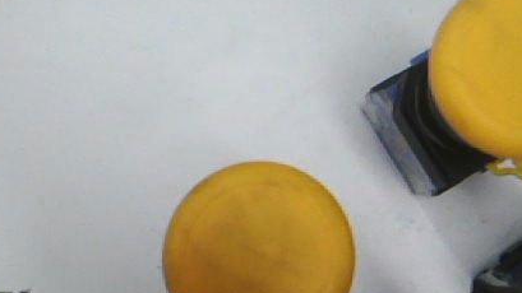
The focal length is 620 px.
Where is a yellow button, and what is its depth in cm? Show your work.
Position in the image: (258, 246)
Edges: (164, 258), (354, 258)
Apparent size = 354 - 164 = 190 px
True size ~ 3.7 cm
Depth = focal length * true size / apparent size = 620 * 3.7 / 190 = 12.1 cm
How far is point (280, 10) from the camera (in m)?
0.204
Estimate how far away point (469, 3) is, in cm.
12.9
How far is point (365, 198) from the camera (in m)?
0.198
